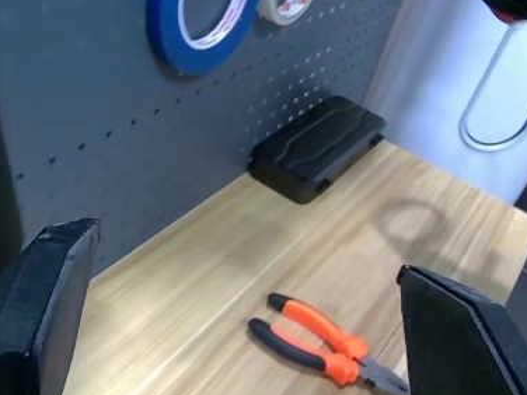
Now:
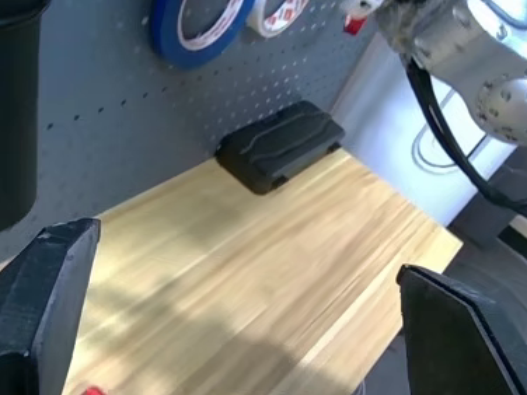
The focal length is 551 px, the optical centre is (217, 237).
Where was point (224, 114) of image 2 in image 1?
[250, 121]
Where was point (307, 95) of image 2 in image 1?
[337, 90]
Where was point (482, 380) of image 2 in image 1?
on the gripper
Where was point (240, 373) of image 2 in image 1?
out of view
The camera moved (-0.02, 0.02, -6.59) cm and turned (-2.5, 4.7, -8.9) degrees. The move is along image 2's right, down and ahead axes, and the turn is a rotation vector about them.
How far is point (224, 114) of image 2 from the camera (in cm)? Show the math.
In image 1: (250, 121)
Lens distortion: small
Corrected for the turn = (250, 121) rotated by (2.5, -4.7, 8.9) degrees = (225, 99)
Parallax in y = 99 − 114 = -15 px
Pixels from centre = 99 − 237 = -138 px
Depth = (focal length × move down − pixels from centre × move ahead) / parallax = (551 × 0.02 − (-138) × (-6.59)) / (-15) = (11.02 − 909.42) / (-15) = -898.4 / (-15) = 59.9 cm
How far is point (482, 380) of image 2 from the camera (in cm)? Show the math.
In image 1: it moves with the camera, so can't triangulate
Depth ≈ 9.1 cm
